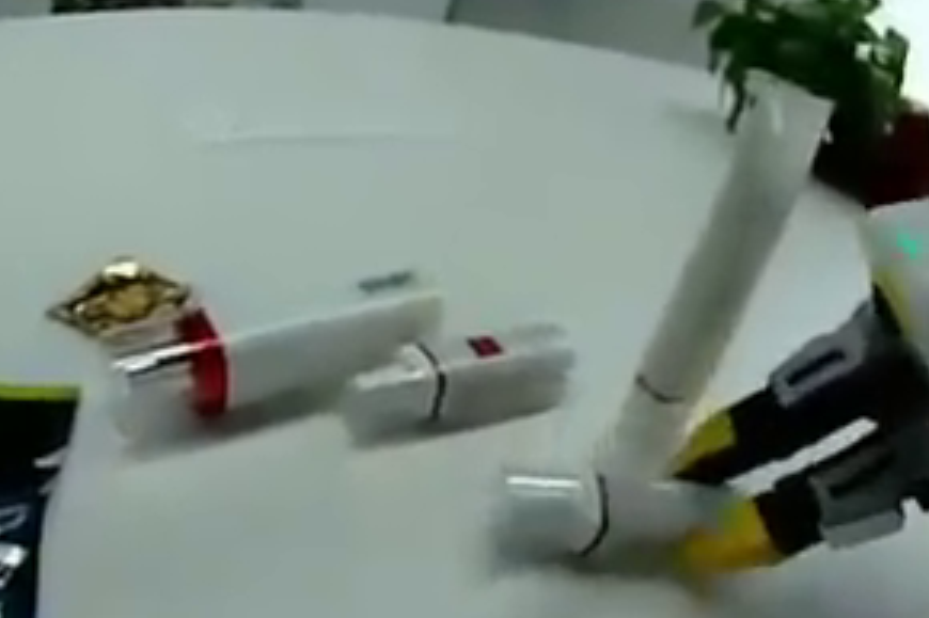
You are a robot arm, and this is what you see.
Q1. Wider than 0.09 meters? I mean the bottle located at 443,385.
A) No
B) Yes
A1. A

Q2. Checking: how far is the bottle located at 443,385 from my camera right now?
A) 0.633 meters
B) 0.307 meters
A2. B

